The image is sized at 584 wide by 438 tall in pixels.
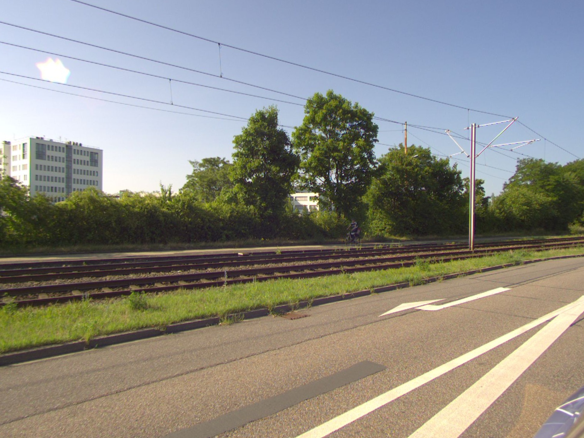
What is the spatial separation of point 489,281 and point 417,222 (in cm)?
3013

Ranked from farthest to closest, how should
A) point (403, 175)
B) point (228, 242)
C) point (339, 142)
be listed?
point (403, 175) > point (339, 142) > point (228, 242)

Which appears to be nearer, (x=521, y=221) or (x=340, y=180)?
(x=340, y=180)

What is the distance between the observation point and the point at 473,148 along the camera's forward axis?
78.6 ft

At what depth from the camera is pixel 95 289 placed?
8.87m

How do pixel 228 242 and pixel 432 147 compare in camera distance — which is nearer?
pixel 228 242

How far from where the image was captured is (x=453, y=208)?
141 ft

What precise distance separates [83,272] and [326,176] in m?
23.3

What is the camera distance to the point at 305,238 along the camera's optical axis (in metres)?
29.3

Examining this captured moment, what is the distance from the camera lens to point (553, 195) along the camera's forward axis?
63.4 m

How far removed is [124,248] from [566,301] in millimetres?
18073

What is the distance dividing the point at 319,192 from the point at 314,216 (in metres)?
2.83

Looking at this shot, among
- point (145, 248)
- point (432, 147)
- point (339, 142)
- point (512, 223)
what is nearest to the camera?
point (145, 248)

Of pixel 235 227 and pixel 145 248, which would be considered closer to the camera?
pixel 145 248

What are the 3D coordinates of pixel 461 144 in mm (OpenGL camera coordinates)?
(10290, 4356, -24482)

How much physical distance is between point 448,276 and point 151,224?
16049 millimetres

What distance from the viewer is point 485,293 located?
874 centimetres

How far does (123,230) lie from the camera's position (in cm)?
2054

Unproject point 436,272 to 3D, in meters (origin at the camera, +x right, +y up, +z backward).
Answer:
(4.01, -1.46, -11.13)

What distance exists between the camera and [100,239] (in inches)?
770

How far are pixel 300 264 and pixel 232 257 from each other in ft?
11.9

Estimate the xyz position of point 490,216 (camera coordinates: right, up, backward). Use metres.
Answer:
(23.74, 0.31, -48.35)

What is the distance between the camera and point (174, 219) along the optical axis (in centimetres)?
2208
